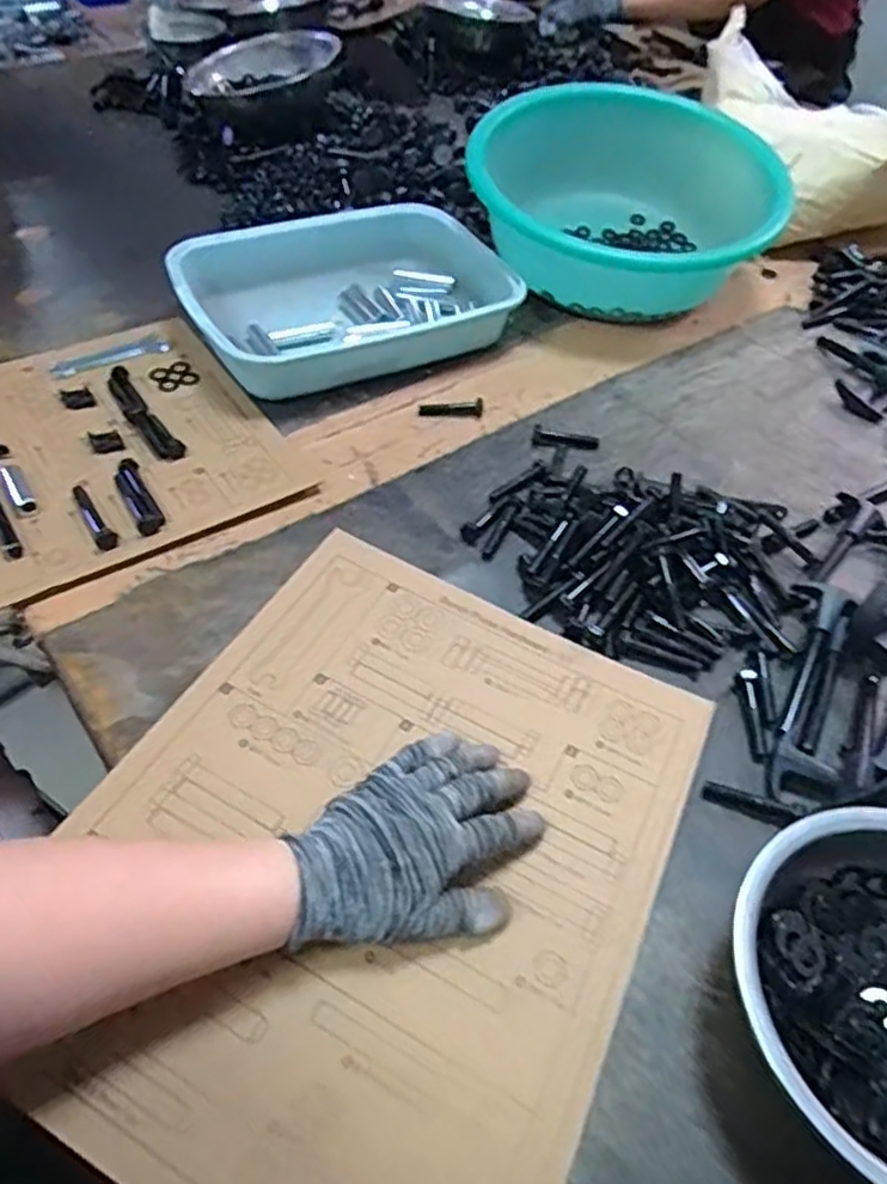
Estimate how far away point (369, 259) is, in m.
0.733
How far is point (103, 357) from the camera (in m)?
0.710
